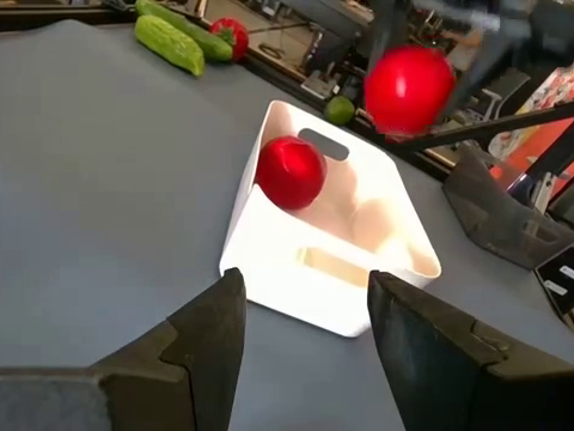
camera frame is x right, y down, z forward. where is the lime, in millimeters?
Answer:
117, -195, 678
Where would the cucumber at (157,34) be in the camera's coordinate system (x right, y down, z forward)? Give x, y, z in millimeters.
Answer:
-163, -260, 540
